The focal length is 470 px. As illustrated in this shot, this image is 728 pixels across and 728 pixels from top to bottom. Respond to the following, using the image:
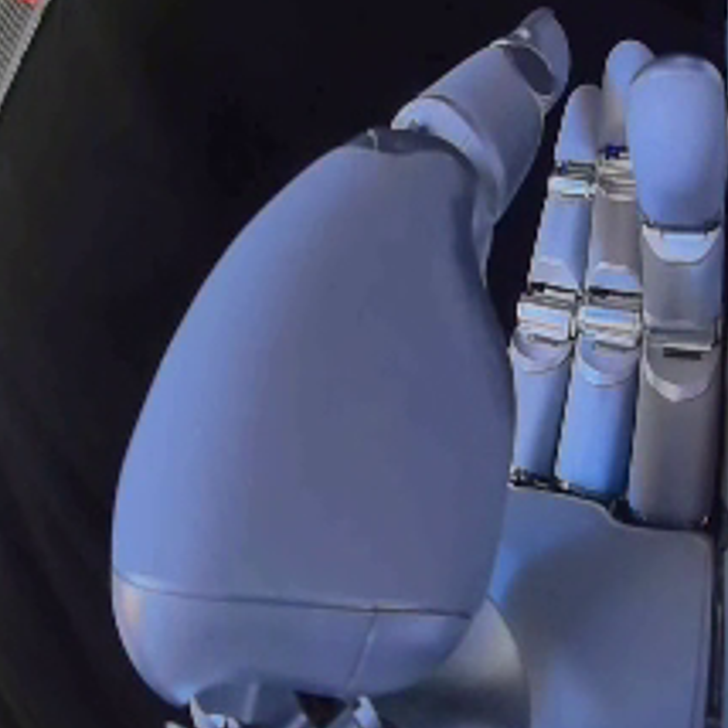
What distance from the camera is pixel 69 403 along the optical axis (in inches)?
32.18

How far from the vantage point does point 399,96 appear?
0.570 m

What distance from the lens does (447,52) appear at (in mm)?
539

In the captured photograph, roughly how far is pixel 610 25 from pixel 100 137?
3.092 feet

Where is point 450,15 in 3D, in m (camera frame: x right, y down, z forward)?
(0.106, -0.370, 0.535)

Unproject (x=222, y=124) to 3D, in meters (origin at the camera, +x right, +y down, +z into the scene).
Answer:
(-0.237, -0.293, 0.694)

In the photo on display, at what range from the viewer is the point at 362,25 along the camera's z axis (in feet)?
1.936

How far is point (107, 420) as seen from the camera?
771 millimetres

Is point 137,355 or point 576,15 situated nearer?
point 576,15

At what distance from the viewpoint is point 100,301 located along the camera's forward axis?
2.616ft

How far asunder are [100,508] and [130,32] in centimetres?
74.7

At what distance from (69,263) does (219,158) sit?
1.344 ft

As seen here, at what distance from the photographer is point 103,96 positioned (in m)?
0.850

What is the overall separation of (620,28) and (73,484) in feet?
3.497

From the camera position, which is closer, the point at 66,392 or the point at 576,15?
the point at 576,15

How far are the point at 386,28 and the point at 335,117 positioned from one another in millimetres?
125

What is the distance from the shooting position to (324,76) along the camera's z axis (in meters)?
0.615

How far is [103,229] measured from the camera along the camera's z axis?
0.809 m

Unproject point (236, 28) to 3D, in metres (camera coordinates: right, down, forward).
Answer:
(-0.238, -0.437, 0.696)

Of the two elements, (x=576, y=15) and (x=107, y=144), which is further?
(x=107, y=144)

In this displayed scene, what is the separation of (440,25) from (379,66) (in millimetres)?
96
